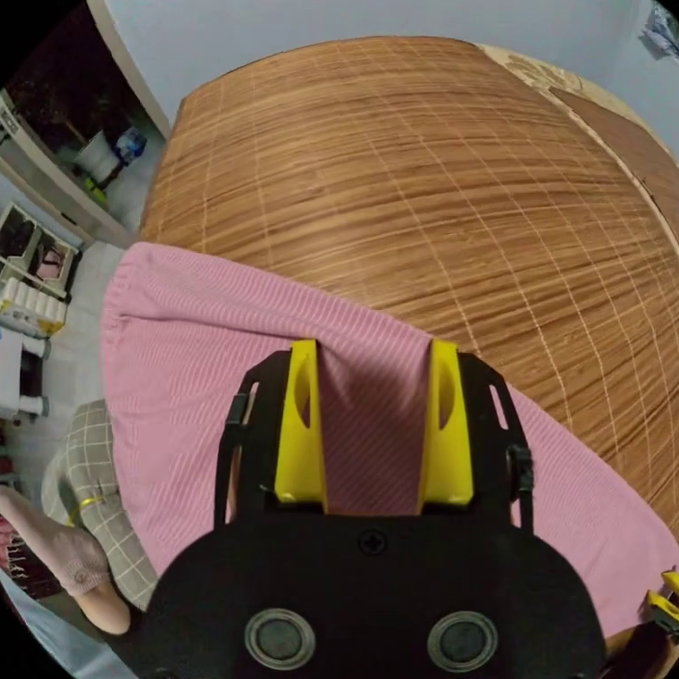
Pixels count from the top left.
dist the spot at pixel (559, 354) to the spot at pixel (497, 173)? Answer in centimeters. Reply in plain English.
The vector from the spot at pixel (559, 354) to the spot at pixel (497, 173) has a length of 23.1 cm.
How far apart, point to point, are the spot at pixel (309, 148) and the spot at pixel (478, 243)? Answer in centimeters. Reply in plain English.
The spot at pixel (478, 243) lies at a distance from the spot at pixel (309, 148) of about 24.9 cm.
Is the spot at pixel (523, 171) further away from the camera than the spot at pixel (506, 316)? Reply YES or NO.
YES
Range to the spot at pixel (497, 173)? Answer in centimeters. Reply in plain English.
From the lens, the spot at pixel (497, 173) is about 23.3 cm away.
Which is the more faraway one, the spot at pixel (478, 243) or the spot at pixel (407, 161)? Reply in plain English.
Of the spot at pixel (478, 243) and the spot at pixel (407, 161), the one sitting further away is the spot at pixel (407, 161).
Give me the range from the camera to the spot at pixel (559, 354). Answer in centimeters. Reply in plain English.
From the viewpoint of this photo, the spot at pixel (559, 354) is 17.3 cm away.
Next, the distance between the spot at pixel (506, 316) and the spot at pixel (407, 161). Answer in centimeters. Reply in plain English.
From the spot at pixel (506, 316) to the spot at pixel (407, 161) it is 21.8 cm.
Checking: how far is the spot at pixel (309, 148) from my camera right now? Answer in centimeters. Reply in plain English.
Measured from the camera, the spot at pixel (309, 148) is 28.2 cm away.
